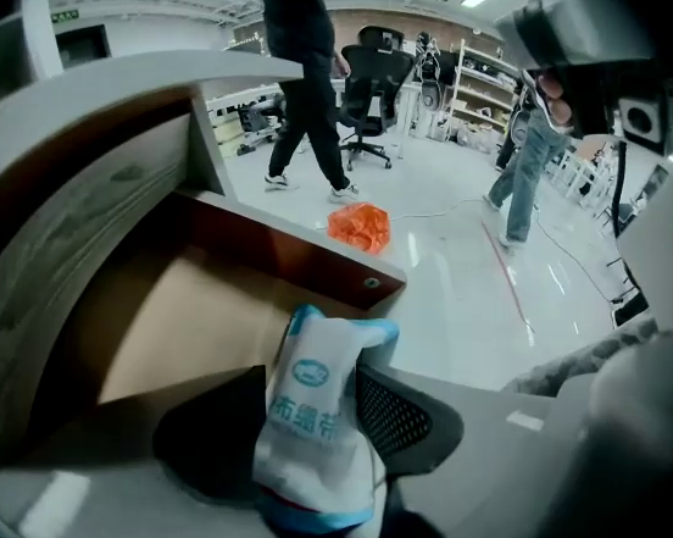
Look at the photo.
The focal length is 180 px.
the small white packet seen at (318, 422) depth from viewpoint (cm) ... 7.9
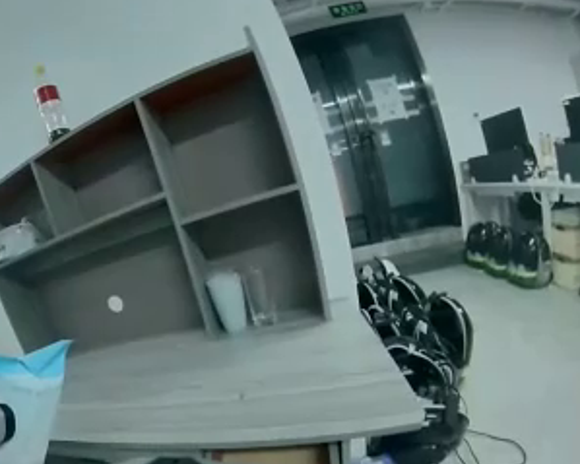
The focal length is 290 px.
the packet seen at (14, 406) depth from viewpoint (cm) ... 9.2
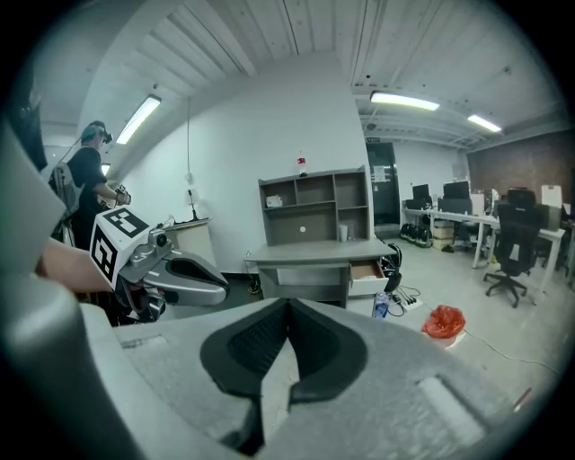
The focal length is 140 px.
the drawer seen at (366, 270) depth from viewpoint (cm) ... 80.6
